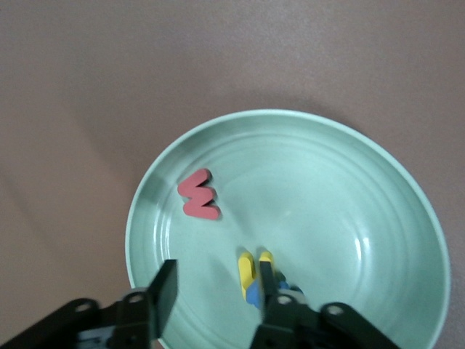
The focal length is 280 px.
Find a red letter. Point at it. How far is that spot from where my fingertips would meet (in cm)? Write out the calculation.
Where the fingertips would meet: pixel (217, 284), depth ≈ 16.4 cm
Red letter: pixel (198, 195), depth ≈ 19.8 cm
Ahead = object depth − fingertip depth = 19.8 − 16.4 = 3.4 cm
Right of the fingertips ≈ -1.5 cm
Down from the fingertips ≈ -5.0 cm
Distance = √(ahead² + right² + down²) = √(3.4² + (-1.5)² + (-5.0)²) = 6.2 cm
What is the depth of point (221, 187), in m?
0.20
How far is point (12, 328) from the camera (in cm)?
28.5
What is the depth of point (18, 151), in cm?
24.5
